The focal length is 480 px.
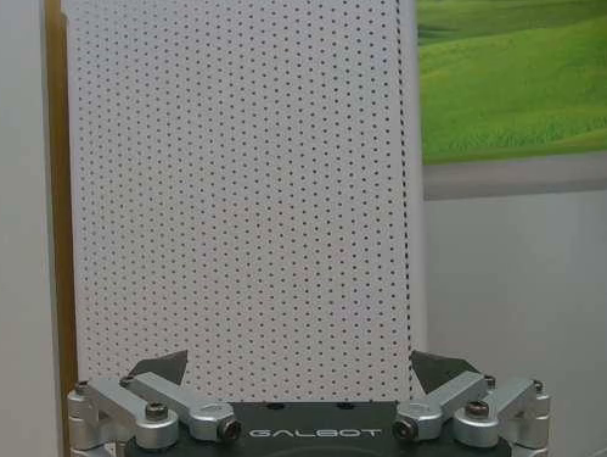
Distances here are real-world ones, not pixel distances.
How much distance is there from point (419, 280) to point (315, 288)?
0.456 feet

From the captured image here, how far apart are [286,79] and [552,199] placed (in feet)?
2.365

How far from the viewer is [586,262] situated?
1078 mm

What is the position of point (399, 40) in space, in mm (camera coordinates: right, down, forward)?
(128, -251, 660)

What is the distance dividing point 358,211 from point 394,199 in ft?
0.166

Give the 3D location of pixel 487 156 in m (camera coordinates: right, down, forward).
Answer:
(0.417, -0.162, 1.121)

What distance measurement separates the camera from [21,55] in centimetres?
80.0

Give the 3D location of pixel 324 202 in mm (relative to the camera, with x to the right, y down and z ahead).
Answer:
(28, -34, 667)

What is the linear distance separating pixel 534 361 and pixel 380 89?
77.4cm

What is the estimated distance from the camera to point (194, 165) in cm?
70.7

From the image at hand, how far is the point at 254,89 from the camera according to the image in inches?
27.31

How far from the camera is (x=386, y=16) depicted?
66.3 centimetres

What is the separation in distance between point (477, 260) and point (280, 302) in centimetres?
62.3

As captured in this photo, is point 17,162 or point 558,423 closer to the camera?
point 17,162

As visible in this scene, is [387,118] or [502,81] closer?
[387,118]

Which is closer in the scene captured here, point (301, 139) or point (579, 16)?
point (301, 139)

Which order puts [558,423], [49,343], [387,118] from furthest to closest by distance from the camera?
1. [558,423]
2. [49,343]
3. [387,118]

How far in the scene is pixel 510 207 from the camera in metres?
1.109

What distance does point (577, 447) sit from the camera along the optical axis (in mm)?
1071

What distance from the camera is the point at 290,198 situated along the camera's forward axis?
2.219 ft

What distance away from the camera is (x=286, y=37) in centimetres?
68.8

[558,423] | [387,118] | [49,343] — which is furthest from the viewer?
[558,423]

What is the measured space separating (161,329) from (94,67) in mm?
424
